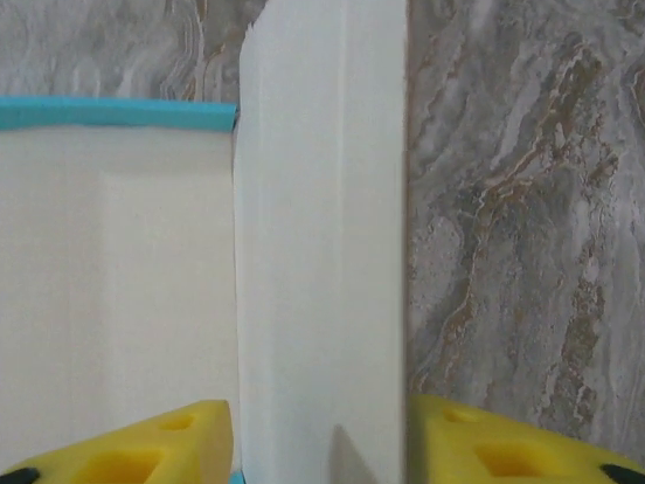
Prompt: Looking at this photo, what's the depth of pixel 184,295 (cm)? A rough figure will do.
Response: 24 centimetres

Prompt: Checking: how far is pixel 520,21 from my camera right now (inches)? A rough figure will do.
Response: 12 inches

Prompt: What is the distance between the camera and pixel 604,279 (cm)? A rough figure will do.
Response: 32 centimetres

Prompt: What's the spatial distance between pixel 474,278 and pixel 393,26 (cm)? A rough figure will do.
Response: 24 centimetres

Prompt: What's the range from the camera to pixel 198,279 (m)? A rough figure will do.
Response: 0.24 metres

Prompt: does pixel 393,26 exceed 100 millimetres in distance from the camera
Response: no

